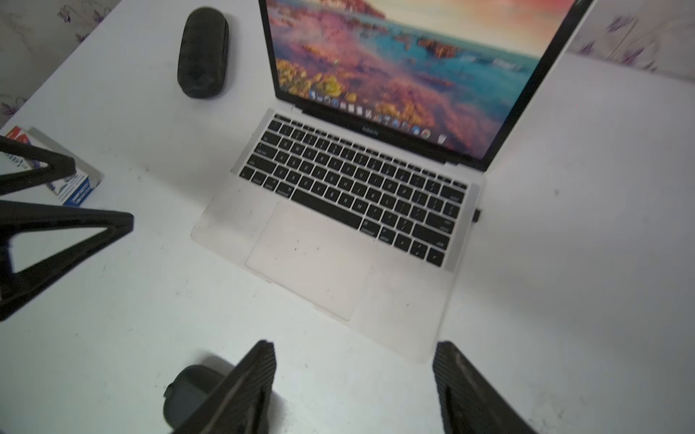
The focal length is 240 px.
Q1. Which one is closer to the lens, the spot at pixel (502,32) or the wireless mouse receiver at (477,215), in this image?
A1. The spot at pixel (502,32), by the look of it.

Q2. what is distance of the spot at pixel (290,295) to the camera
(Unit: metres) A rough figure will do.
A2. Close to 0.28 m.

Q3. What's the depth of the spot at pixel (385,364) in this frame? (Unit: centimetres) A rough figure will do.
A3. Somewhere near 25 cm.

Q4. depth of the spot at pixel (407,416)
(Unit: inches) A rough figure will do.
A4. I'd say 9 in.

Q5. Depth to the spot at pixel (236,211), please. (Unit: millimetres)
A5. It's about 311 mm away.

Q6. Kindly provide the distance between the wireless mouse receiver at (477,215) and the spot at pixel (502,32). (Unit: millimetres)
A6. It comes to 165 mm.

